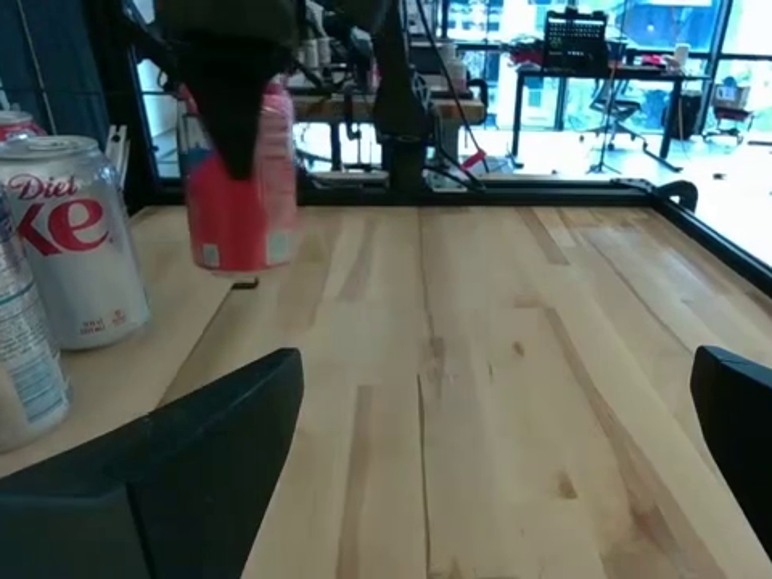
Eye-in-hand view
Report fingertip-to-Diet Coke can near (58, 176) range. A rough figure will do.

The Diet Coke can near (58, 176) lies roughly 31 centimetres from the fingertips.

